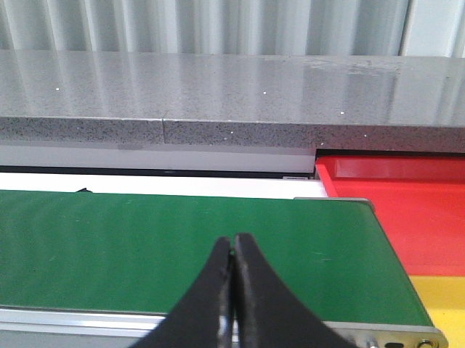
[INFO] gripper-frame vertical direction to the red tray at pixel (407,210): down
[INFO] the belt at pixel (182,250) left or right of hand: left
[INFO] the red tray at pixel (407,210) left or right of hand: right
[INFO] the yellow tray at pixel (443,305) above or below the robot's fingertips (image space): below
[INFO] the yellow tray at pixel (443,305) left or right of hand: right
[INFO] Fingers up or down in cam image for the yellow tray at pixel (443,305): down
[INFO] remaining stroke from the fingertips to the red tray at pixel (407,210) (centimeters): 32
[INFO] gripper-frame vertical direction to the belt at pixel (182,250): down
